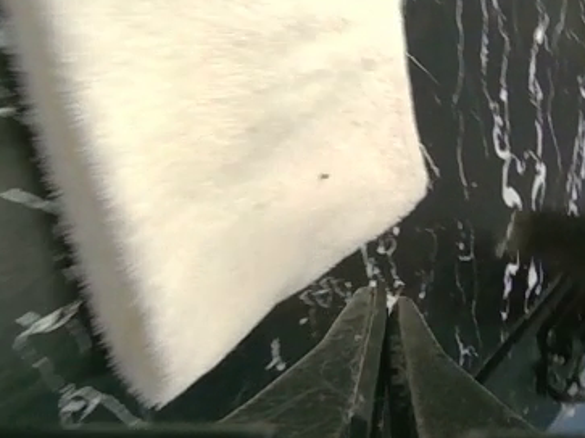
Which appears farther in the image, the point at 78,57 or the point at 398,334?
the point at 78,57

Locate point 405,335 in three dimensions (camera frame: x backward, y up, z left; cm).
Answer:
(-11.2, -1.9, -1.9)

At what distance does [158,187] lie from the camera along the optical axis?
20.3 cm

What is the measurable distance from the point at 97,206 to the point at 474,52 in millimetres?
244

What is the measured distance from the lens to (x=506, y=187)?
0.432 m

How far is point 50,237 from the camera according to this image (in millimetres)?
209

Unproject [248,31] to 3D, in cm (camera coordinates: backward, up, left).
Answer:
(-21.9, 5.8, 1.3)

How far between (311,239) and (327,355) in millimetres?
161

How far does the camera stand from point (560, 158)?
0.491 m

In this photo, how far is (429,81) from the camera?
33.9cm

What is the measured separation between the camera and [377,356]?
114 millimetres

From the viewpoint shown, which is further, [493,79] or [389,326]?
[493,79]

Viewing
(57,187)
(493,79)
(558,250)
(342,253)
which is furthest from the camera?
(493,79)

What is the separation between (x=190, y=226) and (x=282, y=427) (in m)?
0.141

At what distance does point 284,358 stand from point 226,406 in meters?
0.034

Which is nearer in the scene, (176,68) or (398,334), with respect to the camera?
(398,334)

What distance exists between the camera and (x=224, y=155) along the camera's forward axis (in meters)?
0.223

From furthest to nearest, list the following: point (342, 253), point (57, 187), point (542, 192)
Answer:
point (542, 192)
point (342, 253)
point (57, 187)

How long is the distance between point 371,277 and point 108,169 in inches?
6.83

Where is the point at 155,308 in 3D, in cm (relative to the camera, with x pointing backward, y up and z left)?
(-20.8, -2.6, 3.8)

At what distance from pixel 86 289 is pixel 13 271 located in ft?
0.075

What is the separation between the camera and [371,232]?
11.51 inches

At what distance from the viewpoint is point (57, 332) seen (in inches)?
8.51
